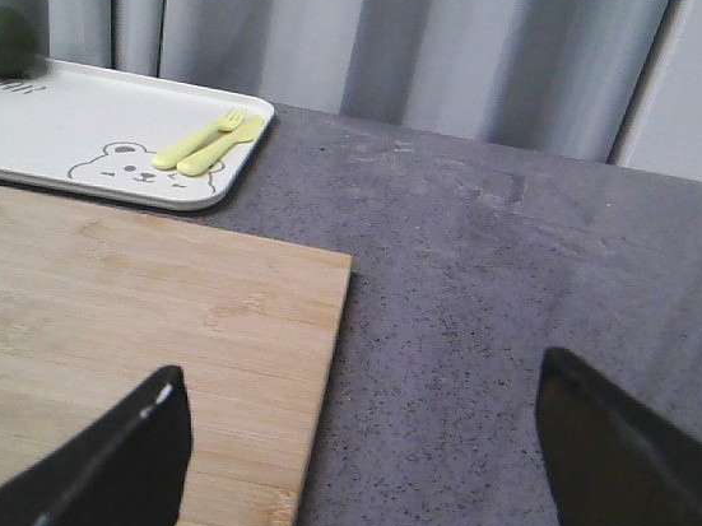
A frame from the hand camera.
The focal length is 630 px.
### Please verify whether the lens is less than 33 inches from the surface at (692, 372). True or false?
true

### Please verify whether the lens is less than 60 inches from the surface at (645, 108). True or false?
true

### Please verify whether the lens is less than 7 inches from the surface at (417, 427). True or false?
false

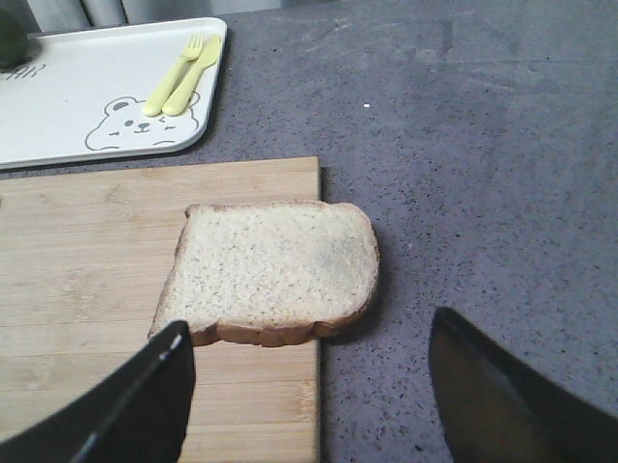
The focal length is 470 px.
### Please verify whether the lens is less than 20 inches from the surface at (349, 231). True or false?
true

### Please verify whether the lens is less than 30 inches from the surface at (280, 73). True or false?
true

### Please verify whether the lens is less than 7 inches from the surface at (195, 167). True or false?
false

